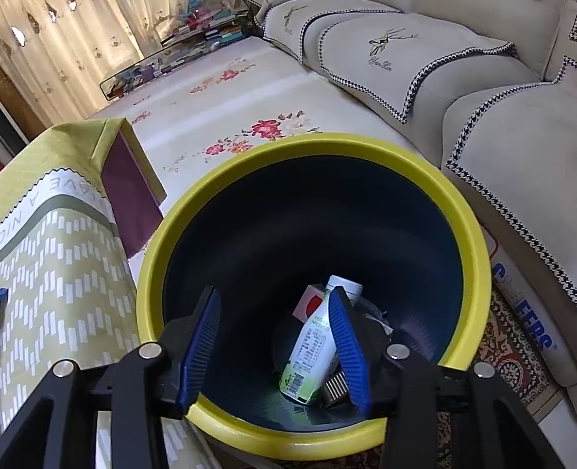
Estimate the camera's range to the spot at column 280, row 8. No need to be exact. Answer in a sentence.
By my estimate, the spot at column 280, row 8 is 52 inches from the camera.
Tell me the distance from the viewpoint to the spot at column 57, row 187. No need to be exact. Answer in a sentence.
The scene depth at the spot at column 57, row 187 is 9 inches.
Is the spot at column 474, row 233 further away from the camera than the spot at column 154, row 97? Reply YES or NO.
NO
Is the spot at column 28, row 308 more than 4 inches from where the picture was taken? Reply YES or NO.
YES
